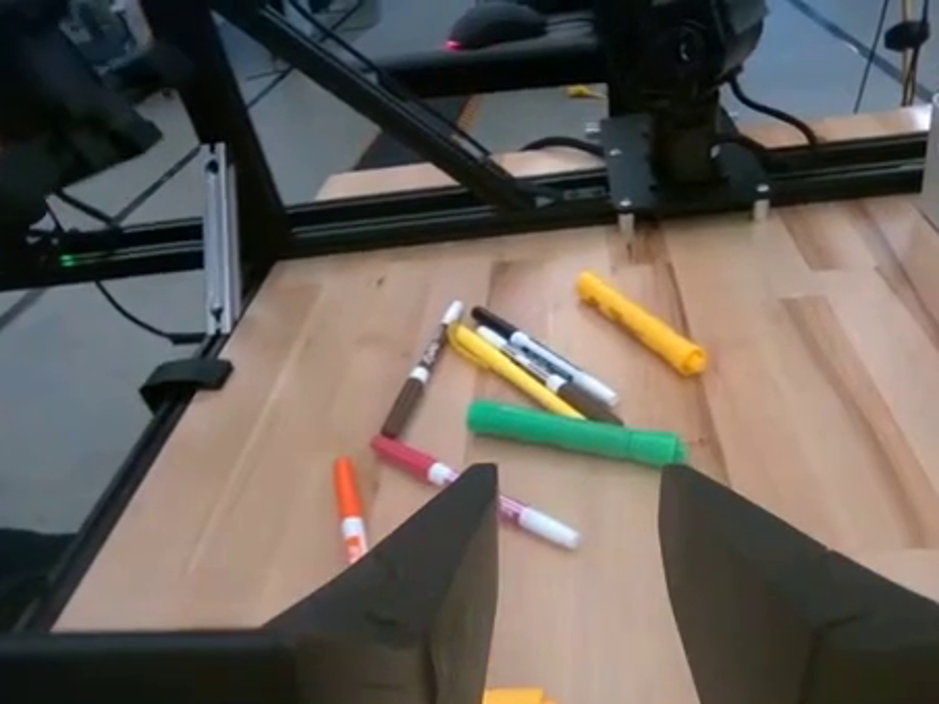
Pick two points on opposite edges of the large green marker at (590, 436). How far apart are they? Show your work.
Physical size: about 12.2 cm
Endpoints: (467, 414), (686, 454)
Size in the image = sqrt((686 - 467)^2 + (454 - 414)^2) = 223 px
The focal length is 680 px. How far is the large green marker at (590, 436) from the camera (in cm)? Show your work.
Depth = focal length * physical size / size in the image = 680 * 12.2 / 223 = 37.2 cm
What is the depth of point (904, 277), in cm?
45.1
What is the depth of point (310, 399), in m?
0.433
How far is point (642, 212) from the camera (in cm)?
53.5
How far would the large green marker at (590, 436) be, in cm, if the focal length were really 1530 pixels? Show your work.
Depth = focal length * physical size / size in the image = 1530 * 12.2 / 223 = 83.7 cm
